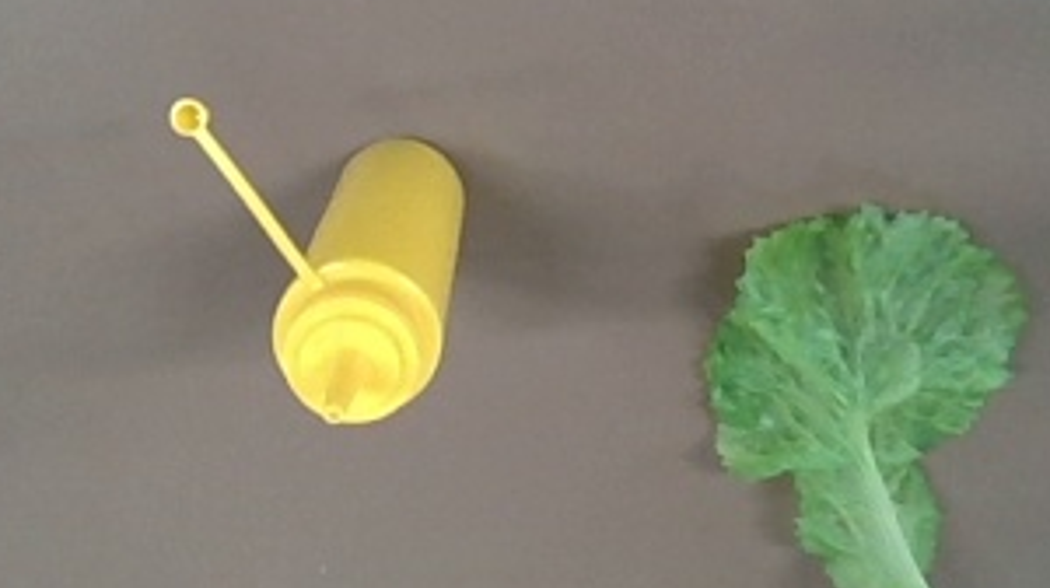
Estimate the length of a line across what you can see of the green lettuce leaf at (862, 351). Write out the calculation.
Actual size ≈ 13.6 cm
Edge pixels: (819, 559), (892, 213)
Apparent size = √((892 − 819)² + (559 − 213)²) = 354 px
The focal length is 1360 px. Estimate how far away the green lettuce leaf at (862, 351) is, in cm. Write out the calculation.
Depth = focal length × actual size / apparent size = 1360 × 13.6 / 354 = 52.2 cm
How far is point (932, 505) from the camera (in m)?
0.522
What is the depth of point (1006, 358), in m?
0.498
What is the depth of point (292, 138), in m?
0.502
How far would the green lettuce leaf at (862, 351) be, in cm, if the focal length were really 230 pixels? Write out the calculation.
Depth = focal length × actual size / apparent size = 230 × 13.6 / 354 = 8.8 cm
